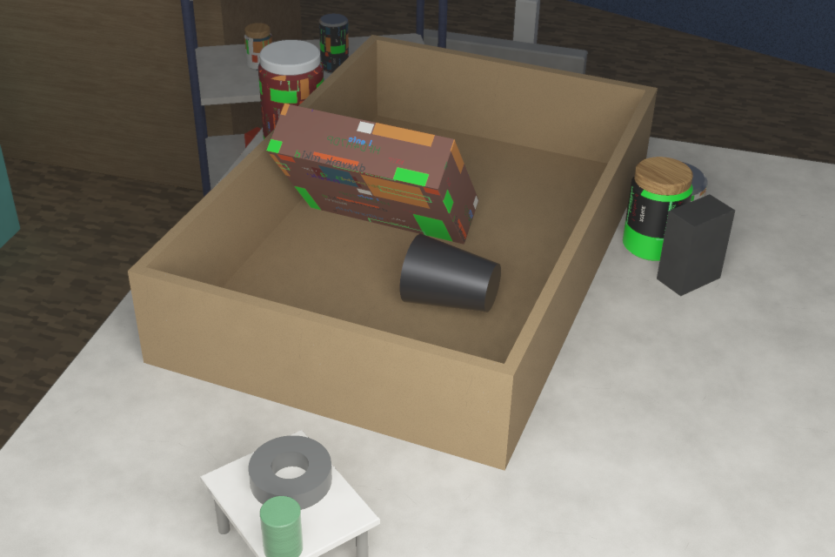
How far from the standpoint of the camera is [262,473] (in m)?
0.94

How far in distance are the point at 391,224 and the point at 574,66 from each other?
5.096 ft

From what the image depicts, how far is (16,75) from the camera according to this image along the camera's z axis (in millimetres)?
3051

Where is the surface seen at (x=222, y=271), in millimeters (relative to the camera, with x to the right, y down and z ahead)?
(-222, -8, 1271)

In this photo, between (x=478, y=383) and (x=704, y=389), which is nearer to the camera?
(x=478, y=383)

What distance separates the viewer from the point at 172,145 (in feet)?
9.98

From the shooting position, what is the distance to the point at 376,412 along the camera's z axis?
108.5 cm

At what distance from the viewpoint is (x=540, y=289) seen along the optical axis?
1.29 meters

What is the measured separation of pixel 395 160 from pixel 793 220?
0.54 m

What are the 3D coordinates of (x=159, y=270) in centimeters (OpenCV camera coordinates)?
(-26.2, -0.8, 114.0)

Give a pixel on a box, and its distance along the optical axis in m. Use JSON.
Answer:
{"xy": [376, 172], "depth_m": 1.222}

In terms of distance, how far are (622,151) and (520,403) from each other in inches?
15.45

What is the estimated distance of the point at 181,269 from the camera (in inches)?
46.53

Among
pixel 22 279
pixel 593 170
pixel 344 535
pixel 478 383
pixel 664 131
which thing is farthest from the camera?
pixel 664 131

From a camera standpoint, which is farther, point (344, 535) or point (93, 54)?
point (93, 54)

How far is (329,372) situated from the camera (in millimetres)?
1080

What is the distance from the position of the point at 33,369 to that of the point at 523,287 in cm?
157.7

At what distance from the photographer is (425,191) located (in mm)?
1221
